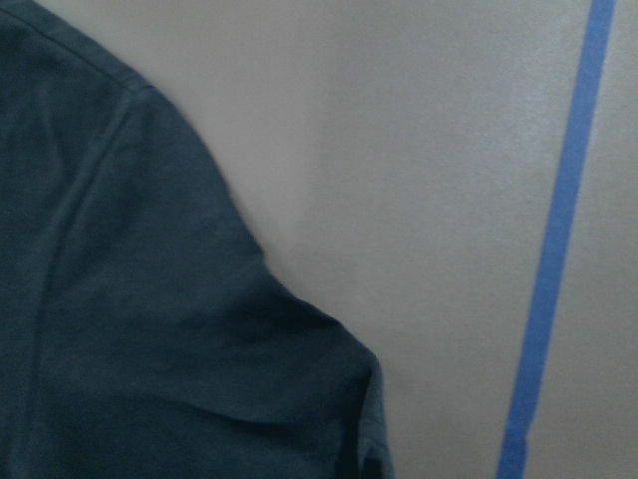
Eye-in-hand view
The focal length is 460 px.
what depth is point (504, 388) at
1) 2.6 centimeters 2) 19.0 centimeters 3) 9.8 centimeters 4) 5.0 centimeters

2

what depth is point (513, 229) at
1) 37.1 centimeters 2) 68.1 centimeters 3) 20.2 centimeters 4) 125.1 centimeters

3

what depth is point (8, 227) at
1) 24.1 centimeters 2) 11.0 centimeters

1

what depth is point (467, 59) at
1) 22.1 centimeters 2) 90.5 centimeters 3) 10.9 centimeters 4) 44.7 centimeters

1

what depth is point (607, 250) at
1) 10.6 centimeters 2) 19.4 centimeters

2

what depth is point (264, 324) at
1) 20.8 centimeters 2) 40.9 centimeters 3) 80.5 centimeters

1

